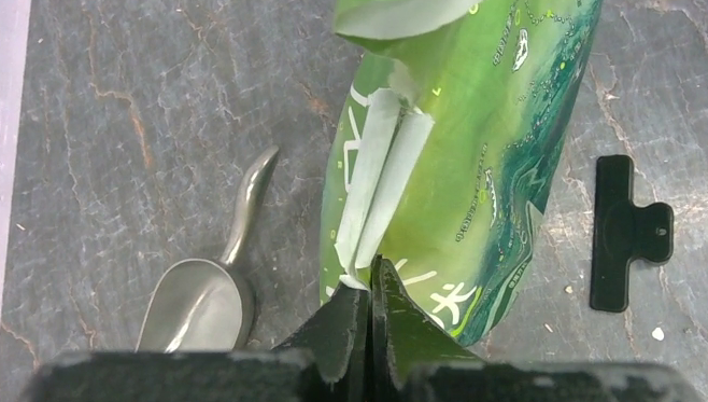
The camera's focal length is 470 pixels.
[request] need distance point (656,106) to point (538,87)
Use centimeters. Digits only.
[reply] 18.0
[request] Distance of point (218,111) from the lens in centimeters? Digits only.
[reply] 41.8
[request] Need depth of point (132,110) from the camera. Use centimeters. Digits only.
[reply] 45.2
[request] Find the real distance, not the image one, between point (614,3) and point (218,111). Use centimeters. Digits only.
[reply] 32.5
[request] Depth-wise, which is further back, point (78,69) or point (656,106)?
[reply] point (78,69)
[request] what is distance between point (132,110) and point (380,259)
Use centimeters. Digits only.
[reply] 39.3
